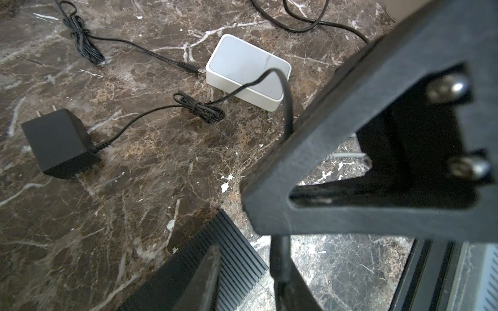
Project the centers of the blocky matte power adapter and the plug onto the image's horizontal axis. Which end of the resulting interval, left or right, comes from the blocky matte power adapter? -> left
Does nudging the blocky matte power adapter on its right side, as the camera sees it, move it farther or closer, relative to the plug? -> farther
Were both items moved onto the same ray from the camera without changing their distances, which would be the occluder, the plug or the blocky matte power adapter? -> the plug
